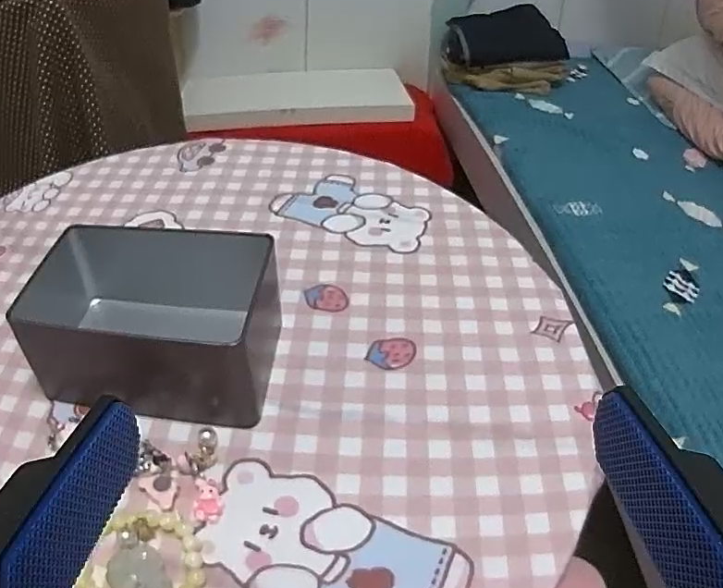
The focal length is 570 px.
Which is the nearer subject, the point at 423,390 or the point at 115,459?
the point at 115,459

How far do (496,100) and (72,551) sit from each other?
1.472m

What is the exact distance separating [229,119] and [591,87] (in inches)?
40.91

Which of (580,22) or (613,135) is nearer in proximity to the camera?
(613,135)

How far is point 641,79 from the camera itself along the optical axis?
147.6cm

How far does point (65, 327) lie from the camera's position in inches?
10.78

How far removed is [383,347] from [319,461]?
3.74 inches

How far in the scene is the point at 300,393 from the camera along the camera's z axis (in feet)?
1.103

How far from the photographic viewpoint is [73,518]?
0.083 meters

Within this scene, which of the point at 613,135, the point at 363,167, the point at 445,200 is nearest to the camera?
the point at 445,200

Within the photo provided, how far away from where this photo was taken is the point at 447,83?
151.1 cm

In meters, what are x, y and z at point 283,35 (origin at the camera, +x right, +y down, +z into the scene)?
(-0.233, -0.762, 1.563)

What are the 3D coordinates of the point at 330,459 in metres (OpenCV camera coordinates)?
(-0.017, 0.090, 0.302)

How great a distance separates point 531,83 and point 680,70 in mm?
431

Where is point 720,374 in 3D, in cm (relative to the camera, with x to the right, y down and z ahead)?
(51.3, 12.6, 70.0)

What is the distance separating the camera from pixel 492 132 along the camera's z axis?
1.271 meters

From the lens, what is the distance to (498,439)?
31.1 centimetres

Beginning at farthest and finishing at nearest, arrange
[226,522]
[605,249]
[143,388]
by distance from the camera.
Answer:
[605,249] → [143,388] → [226,522]

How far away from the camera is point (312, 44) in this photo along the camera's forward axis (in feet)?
5.235

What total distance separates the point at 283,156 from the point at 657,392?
0.559 m

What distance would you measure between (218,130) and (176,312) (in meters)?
1.147

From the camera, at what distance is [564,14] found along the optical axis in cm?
158.1

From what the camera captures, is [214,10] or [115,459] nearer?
[115,459]
